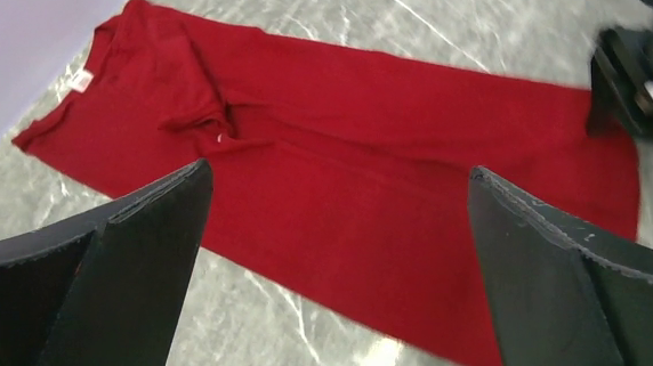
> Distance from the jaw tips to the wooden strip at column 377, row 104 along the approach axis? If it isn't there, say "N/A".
N/A
> What distance is the red strip at column 369, row 131 from the camera at? If it isn't there, say "N/A".
About 43.5 centimeters
